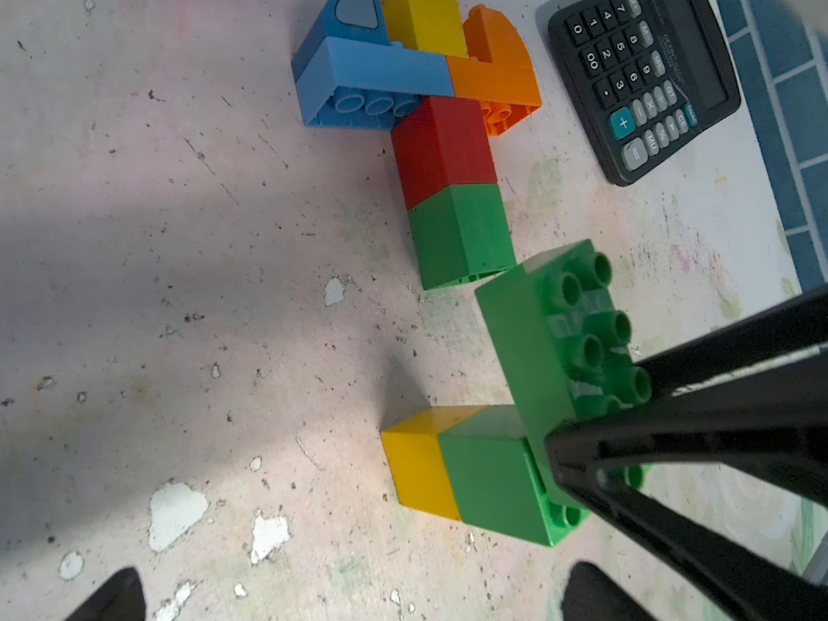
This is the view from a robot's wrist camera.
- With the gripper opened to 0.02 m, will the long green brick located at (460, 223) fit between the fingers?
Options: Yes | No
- No
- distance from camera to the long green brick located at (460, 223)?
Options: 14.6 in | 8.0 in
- 8.0 in
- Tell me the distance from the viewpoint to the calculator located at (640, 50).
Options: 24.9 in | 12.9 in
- 12.9 in
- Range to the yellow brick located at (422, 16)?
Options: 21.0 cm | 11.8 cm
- 21.0 cm
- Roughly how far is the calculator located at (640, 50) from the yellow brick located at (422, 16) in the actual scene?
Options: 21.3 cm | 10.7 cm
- 21.3 cm
